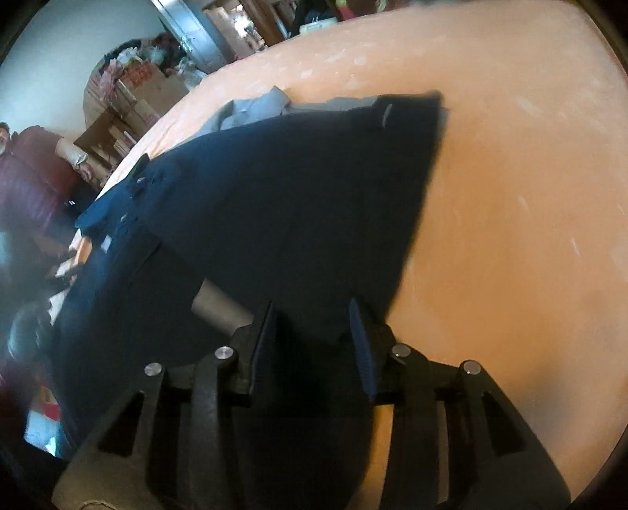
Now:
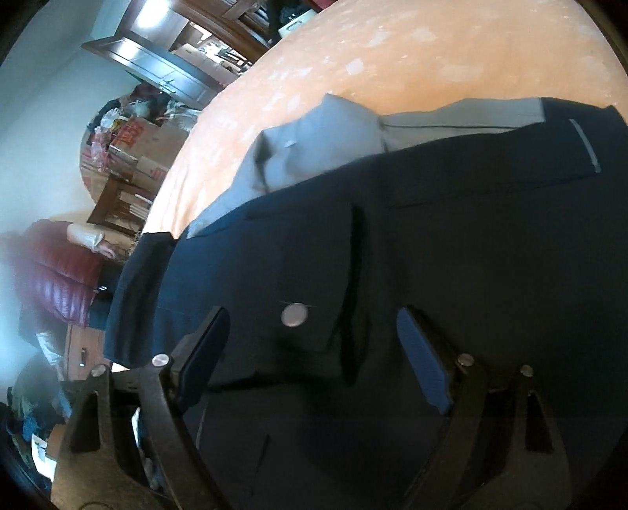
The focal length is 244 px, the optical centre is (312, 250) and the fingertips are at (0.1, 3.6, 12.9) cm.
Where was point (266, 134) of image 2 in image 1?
[234, 102]
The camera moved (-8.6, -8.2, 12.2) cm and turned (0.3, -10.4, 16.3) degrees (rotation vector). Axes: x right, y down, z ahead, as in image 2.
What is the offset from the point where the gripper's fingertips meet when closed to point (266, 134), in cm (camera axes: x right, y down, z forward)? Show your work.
Match in image 1: (234, 102)
Lens distortion: too large to triangulate
Estimated depth ≈ 27.5 cm
Right of the camera ≈ -5.7 cm
Down from the camera ≈ -14.4 cm
Offset = (right, down, depth) − fingertips = (-5.7, -14.4, 27.5) − (0.1, 3.6, 12.9) = (-5.8, -18.0, 14.6) cm
Would closing now pinch that exact spot? no
